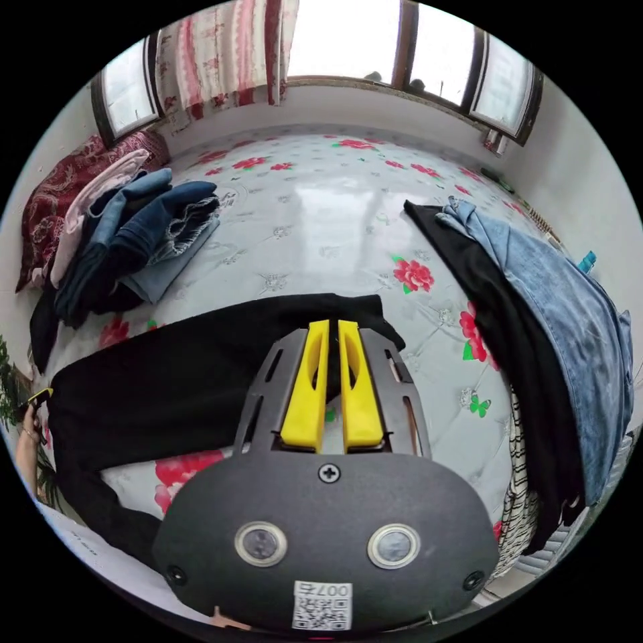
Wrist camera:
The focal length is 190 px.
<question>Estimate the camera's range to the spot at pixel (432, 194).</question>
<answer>The spot at pixel (432, 194) sits about 46 cm away.</answer>
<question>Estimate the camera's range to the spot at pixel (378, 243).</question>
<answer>The spot at pixel (378, 243) sits about 33 cm away.</answer>
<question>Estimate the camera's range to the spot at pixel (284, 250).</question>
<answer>The spot at pixel (284, 250) sits about 32 cm away.</answer>
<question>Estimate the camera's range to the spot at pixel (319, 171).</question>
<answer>The spot at pixel (319, 171) sits about 47 cm away.</answer>
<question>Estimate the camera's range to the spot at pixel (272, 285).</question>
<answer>The spot at pixel (272, 285) sits about 28 cm away.</answer>
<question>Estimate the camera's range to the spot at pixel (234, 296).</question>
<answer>The spot at pixel (234, 296) sits about 28 cm away.</answer>
